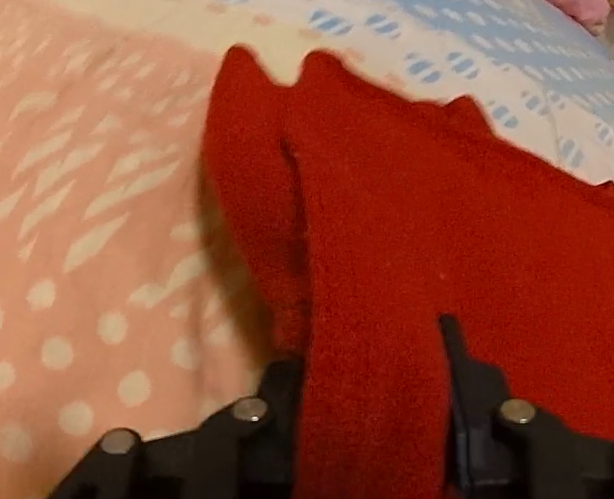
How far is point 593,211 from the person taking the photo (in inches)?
9.27

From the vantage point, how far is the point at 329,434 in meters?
0.08

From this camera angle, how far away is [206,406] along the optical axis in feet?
0.39

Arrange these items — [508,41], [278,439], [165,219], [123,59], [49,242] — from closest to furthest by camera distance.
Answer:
[278,439] < [49,242] < [165,219] < [123,59] < [508,41]

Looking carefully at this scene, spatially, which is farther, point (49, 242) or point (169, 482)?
point (49, 242)

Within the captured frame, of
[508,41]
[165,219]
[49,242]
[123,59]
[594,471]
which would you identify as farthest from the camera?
[508,41]

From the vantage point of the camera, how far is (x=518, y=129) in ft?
0.98

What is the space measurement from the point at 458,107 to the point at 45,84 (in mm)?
230

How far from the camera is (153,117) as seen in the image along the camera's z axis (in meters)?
0.18

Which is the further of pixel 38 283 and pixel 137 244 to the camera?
pixel 137 244

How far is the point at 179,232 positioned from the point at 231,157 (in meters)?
0.03

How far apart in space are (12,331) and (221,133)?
97 millimetres

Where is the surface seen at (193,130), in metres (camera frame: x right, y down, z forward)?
(-0.050, -0.050, 0.183)

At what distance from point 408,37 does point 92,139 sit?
0.27 metres

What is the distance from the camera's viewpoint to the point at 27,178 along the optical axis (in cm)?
13.9

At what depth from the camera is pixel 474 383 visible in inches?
3.45

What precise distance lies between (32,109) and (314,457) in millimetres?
173

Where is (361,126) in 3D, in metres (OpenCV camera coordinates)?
(0.025, -0.057, 0.199)

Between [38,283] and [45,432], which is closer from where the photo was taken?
[45,432]

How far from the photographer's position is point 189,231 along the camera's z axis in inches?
6.00

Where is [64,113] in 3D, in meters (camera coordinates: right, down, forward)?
(-0.105, -0.054, 0.161)

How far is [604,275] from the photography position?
7.62 inches

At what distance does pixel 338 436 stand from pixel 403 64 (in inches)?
10.75
